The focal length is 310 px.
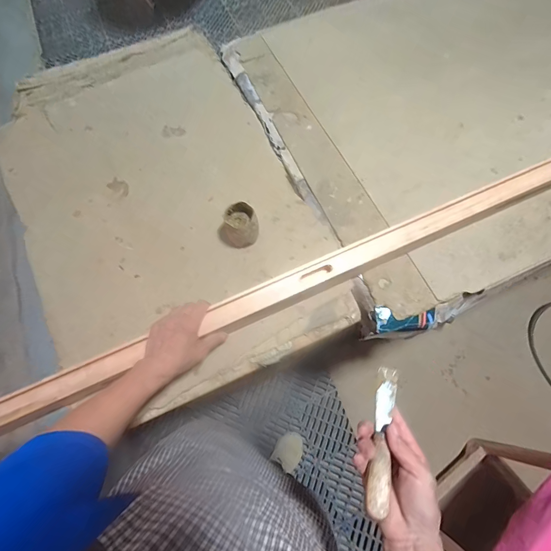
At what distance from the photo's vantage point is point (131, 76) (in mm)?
830

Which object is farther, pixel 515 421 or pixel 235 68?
pixel 515 421

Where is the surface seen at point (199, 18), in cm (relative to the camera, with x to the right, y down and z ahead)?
(-54.6, -184.8, 223.4)

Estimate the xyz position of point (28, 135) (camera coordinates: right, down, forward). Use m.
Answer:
(-0.592, -0.336, 0.745)

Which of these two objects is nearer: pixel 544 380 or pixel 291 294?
pixel 291 294

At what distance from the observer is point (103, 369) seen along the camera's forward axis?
48.2 centimetres

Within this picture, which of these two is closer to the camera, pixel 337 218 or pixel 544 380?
pixel 337 218

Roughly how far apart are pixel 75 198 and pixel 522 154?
0.968 meters

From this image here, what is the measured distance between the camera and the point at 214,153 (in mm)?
700

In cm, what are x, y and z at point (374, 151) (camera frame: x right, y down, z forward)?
(21.9, -27.5, 68.8)

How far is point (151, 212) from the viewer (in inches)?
25.66

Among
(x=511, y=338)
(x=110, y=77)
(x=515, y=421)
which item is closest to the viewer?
(x=110, y=77)

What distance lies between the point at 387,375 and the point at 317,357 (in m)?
0.844

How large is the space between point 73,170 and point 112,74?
13.08 inches

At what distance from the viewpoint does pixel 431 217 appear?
1.817 feet

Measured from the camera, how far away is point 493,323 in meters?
1.307

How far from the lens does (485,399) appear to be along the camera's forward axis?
3.929 feet

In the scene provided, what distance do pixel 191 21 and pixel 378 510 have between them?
9.548ft

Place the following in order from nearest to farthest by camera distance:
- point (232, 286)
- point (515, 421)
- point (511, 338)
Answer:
point (232, 286)
point (515, 421)
point (511, 338)

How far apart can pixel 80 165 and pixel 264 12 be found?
2.261m

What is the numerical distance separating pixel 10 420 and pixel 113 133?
2.027ft

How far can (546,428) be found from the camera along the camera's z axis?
1109mm

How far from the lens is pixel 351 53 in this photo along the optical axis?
79.0 cm
